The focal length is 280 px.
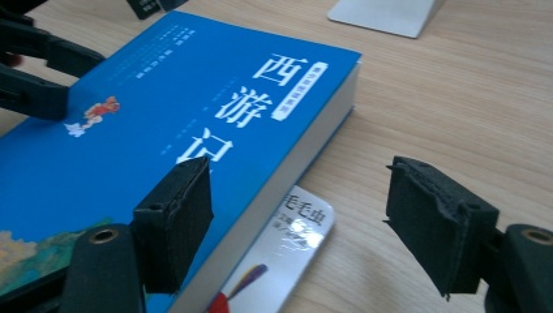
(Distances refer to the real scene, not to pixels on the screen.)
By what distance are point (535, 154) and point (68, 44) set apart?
1.008 feet

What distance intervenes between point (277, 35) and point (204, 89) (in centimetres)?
5.9

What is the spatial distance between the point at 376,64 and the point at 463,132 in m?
0.079

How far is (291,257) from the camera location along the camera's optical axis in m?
0.135

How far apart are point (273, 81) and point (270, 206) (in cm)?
6.8

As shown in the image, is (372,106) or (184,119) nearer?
(184,119)

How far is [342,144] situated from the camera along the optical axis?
0.178 meters

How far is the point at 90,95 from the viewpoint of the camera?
0.594 ft

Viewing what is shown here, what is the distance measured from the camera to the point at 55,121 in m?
0.171

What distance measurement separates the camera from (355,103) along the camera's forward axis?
0.637 ft

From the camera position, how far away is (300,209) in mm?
147

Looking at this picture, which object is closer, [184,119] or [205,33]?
[184,119]

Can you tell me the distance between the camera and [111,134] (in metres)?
0.155

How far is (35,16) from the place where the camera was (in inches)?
15.60

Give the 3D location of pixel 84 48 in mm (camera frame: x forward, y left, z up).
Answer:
(210, 143, 80)

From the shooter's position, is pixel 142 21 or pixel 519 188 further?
pixel 142 21

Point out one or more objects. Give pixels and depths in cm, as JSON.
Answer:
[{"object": "thin white booklet", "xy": [287, 251], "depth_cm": 13.7}, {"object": "cover", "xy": [162, 111], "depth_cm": 15.9}]

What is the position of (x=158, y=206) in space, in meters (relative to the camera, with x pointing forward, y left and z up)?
(0.066, 0.028, -0.012)
